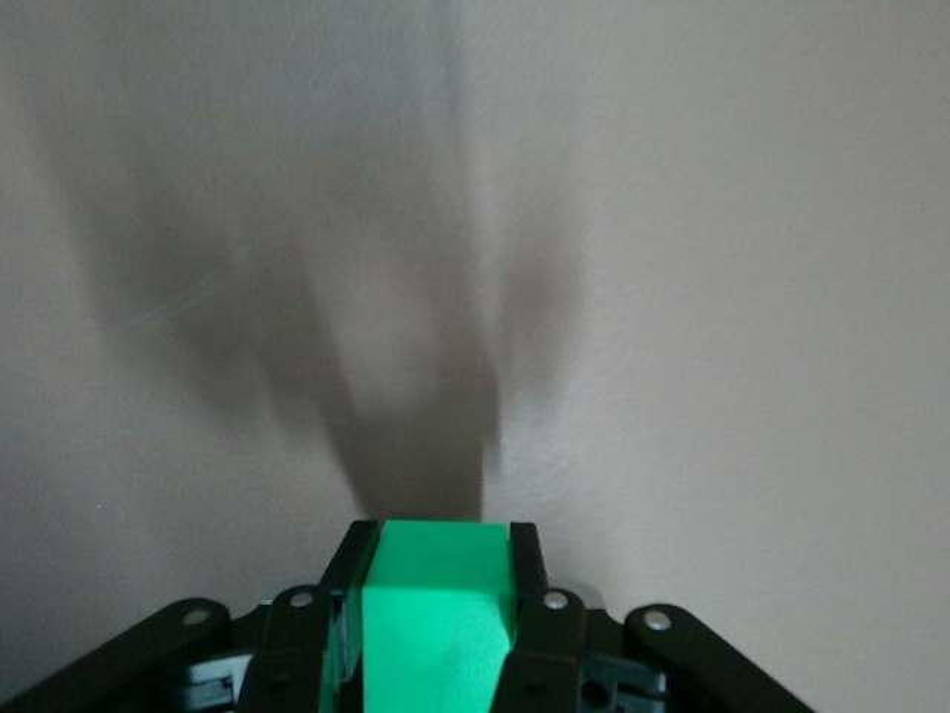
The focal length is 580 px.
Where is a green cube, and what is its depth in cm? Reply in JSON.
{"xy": [440, 580], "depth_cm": 12.3}
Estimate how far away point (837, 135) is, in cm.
16.4
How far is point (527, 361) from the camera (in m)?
0.182
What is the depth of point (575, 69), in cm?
15.5
